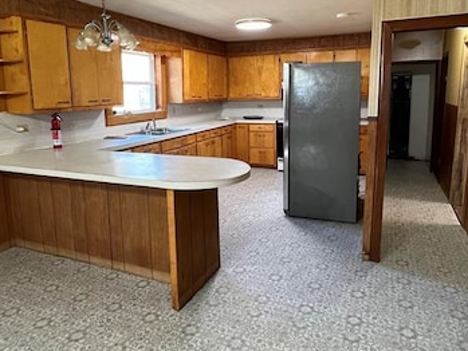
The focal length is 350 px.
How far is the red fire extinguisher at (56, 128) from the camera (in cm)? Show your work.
Edge pixels: (56, 112), (57, 149)
Actual span ≈ 36.9 cm
Span in the image = √((57 − 56)² + (149 − 112)²) = 37 px
Distance from the camera = focal length × actual span ÷ span in the image = 350 × 36.9 ÷ 37 = 349.1 cm
